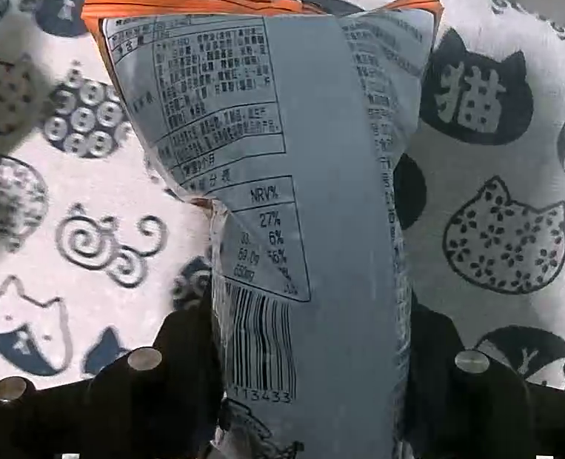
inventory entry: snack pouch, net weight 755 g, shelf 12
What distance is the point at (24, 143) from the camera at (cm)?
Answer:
Roughly 15.9 centimeters
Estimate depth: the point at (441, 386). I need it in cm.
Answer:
Roughly 7.3 centimeters
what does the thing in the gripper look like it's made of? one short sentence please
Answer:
it looks like it's made of thin, crinkly plastic film.
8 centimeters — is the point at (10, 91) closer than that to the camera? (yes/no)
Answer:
No
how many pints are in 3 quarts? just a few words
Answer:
6 pints
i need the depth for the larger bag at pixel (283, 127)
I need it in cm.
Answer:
Roughly 6.9 centimeters
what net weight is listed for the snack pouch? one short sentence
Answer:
the listed net weight is 755 g.
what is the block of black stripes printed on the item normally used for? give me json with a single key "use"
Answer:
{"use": "scanning to identify the product, like at a checkout"}
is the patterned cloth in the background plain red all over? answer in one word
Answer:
no
